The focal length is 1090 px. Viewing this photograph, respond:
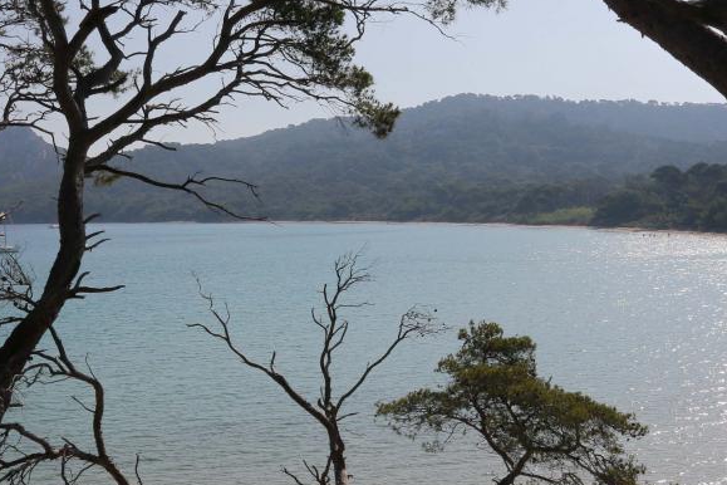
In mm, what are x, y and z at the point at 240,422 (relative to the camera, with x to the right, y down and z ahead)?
(-3836, 5620, 33451)

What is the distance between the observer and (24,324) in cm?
1033

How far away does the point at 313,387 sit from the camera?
3796 cm

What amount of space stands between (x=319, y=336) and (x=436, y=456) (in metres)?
24.3

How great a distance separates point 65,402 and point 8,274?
27652 mm

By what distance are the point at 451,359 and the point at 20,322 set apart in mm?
8680

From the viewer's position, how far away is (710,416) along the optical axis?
121 feet

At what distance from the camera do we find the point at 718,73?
13.8 feet

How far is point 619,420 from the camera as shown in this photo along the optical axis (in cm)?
1634

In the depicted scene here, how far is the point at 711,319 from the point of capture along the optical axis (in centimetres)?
6345

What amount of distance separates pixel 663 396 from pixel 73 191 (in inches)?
1291

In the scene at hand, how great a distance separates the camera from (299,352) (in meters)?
47.6

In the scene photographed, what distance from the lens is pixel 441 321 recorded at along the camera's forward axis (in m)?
59.4

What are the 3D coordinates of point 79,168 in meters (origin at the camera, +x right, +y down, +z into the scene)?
(-2.86, -0.73, 10.94)

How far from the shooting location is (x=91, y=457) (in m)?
10.5

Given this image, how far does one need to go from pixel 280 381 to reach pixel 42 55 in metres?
5.64

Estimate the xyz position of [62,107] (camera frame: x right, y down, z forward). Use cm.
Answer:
(-300, -133, 1086)
